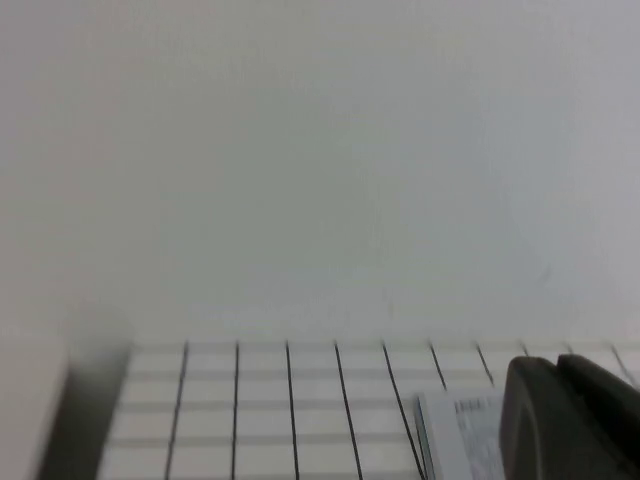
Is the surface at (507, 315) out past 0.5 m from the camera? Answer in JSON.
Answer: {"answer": true}
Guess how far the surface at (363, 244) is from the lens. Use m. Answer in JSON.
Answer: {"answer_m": 0.586}
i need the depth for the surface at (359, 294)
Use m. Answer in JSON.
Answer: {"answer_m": 0.619}
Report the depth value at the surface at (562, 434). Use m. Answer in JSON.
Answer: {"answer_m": 0.082}
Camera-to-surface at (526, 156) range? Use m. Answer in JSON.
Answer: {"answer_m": 0.553}
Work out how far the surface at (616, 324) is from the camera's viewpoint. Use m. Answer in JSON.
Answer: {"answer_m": 0.670}
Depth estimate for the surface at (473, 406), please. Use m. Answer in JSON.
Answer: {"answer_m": 0.589}
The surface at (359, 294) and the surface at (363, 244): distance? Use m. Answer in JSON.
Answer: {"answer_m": 0.061}
